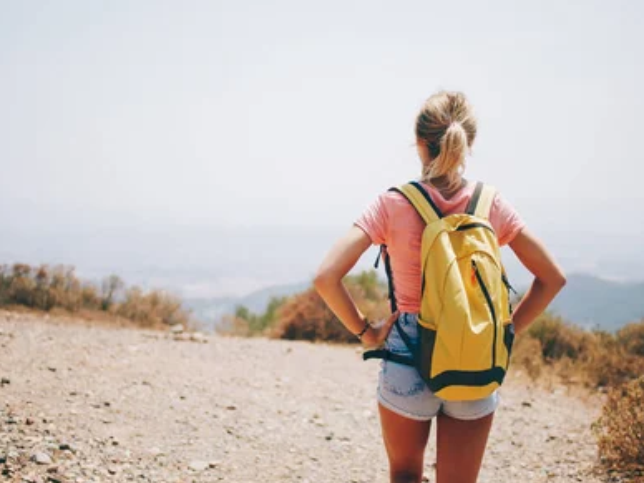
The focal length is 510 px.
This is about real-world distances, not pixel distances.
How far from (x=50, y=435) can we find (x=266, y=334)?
26.4 feet

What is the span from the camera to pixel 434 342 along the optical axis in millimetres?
1925

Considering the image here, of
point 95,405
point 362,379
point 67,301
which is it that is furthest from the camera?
point 67,301

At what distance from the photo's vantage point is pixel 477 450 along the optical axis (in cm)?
209

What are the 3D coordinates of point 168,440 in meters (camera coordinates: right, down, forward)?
(-1.42, 1.85, 4.71)

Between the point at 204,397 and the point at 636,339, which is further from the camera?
the point at 636,339

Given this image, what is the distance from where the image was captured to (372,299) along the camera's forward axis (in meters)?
13.4

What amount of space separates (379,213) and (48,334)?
25.0 ft

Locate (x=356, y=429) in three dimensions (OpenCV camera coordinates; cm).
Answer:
(40, 221, 597)

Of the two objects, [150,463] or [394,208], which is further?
[150,463]

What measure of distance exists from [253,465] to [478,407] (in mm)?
3124

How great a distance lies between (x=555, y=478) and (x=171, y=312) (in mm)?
9162

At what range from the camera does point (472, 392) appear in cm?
191

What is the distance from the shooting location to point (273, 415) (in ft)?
19.6

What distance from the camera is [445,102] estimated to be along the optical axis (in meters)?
2.20

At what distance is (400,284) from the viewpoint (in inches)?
85.1

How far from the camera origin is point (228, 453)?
15.4 ft

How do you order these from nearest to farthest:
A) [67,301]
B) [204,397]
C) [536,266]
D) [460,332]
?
[460,332] → [536,266] → [204,397] → [67,301]

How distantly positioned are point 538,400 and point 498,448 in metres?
2.25

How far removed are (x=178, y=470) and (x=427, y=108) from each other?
3.53m

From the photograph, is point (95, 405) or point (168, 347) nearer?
point (95, 405)

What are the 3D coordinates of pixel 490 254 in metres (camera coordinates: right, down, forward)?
(0.66, 0.05, 2.01)

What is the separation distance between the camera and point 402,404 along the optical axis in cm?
202
